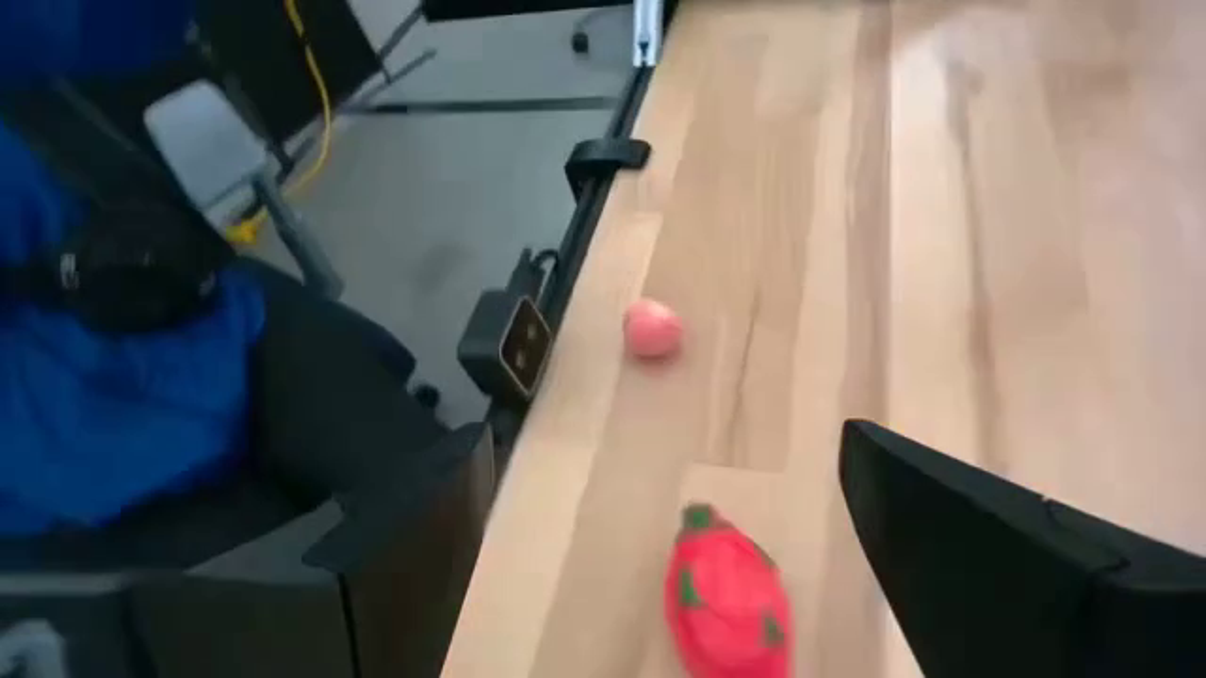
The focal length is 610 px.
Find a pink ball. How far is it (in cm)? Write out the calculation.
Pixel: (652, 328)
Endpoints: (653, 300), (653, 360)
Span in the image = 360 - 300 = 60 px
Actual span ≈ 3.3 cm
Depth = focal length · actual span / span in the image = 610 · 3.3 / 60 = 33.5 cm
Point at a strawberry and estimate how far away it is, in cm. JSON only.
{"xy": [728, 603], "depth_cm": 21.9}
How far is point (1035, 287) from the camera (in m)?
0.317
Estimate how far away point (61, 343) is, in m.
0.534
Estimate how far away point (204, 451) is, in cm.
61.6
